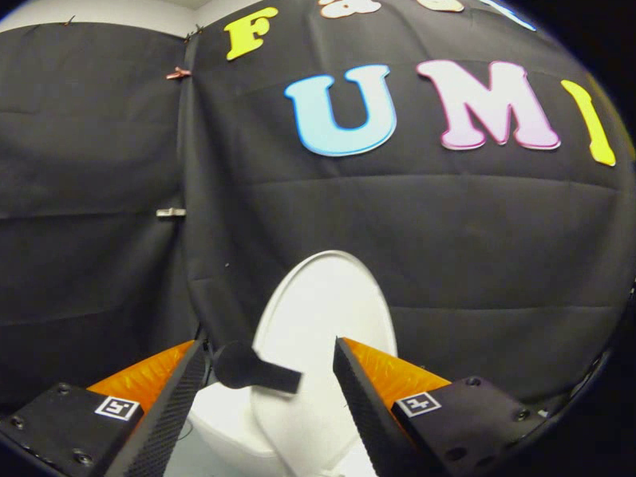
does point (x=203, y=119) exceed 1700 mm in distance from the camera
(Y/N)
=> N
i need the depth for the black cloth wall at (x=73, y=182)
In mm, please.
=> roughly 566 mm
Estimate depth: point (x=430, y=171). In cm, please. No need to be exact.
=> roughly 65 cm
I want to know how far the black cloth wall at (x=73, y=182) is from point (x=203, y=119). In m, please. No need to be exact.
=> roughly 0.63 m
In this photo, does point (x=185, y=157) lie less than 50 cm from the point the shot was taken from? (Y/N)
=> N
